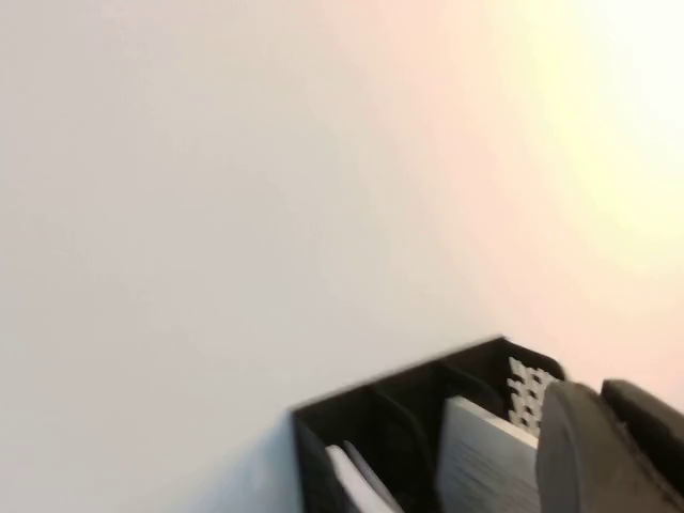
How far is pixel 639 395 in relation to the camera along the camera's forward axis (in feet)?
0.34

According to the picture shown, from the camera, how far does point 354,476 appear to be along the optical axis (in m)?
0.47

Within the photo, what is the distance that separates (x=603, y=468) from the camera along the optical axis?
0.264ft

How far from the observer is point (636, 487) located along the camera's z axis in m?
0.08

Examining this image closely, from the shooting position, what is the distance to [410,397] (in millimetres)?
605

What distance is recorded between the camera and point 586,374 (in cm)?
75.7

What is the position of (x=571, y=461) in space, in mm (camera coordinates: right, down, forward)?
(32, 27, 88)

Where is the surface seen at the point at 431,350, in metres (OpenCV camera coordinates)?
(0.091, 0.083, 0.631)

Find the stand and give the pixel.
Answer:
(353, 438)

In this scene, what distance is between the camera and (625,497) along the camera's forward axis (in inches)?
2.92

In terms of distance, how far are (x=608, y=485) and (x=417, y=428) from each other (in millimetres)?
489

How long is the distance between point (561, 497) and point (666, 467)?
0.059 ft

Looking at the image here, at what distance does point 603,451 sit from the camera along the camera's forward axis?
0.278ft
